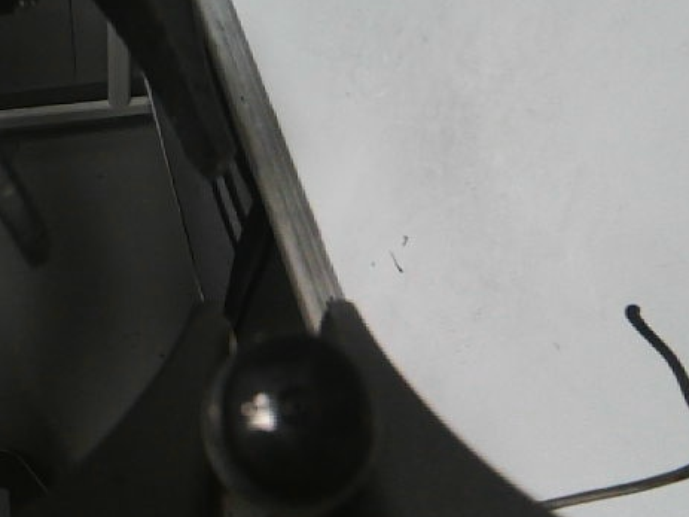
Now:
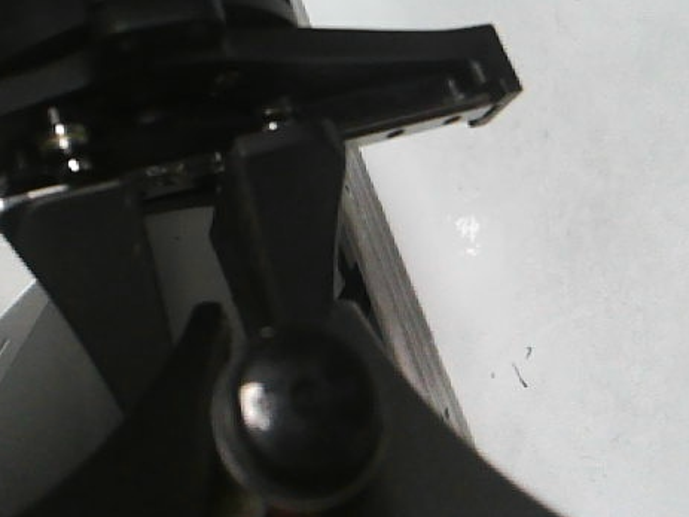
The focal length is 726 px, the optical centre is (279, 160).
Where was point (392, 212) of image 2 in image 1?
[285, 120]
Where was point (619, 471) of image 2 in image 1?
[480, 340]
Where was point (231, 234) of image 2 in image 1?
moved
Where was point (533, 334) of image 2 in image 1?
[409, 224]
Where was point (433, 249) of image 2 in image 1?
[322, 153]
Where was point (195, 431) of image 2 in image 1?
on the gripper
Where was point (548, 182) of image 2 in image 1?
[427, 84]
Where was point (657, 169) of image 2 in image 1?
[522, 66]
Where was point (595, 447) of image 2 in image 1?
[460, 321]
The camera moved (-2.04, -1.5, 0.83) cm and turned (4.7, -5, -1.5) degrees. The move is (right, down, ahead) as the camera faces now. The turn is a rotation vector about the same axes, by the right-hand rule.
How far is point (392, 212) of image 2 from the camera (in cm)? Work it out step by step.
Match in image 1: (285, 120)
Lens distortion: small
With the camera's turn undone = (285, 120) rotated by (-4.7, 5, 1.5) degrees = (349, 181)
Disparity in x = 349 − 392 = -43 px
Pixels from centre = 349 − 279 = 70 px
Depth = (focal length × move right − pixels from centre × move ahead) / disparity = (726 × (-2.04) − 70 × 0.83) / (-43) = (-1481.04 − 58.1) / (-43) = -1539.14 / (-43) = 35.8 cm
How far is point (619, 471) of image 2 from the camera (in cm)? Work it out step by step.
Match in image 1: (480, 340)
Lens distortion: small
With the camera's turn undone = (480, 340) rotated by (-4.7, 5, 1.5) degrees = (550, 417)
Disparity in x = 550 − 619 = -69 px
Pixels from centre = 550 − 279 = 271 px
Depth = (focal length × move right − pixels from centre × move ahead) / disparity = (726 × (-2.04) − 271 × 0.83) / (-69) = (-1481.04 − 224.93) / (-69) = -1705.97 / (-69) = 24.7 cm
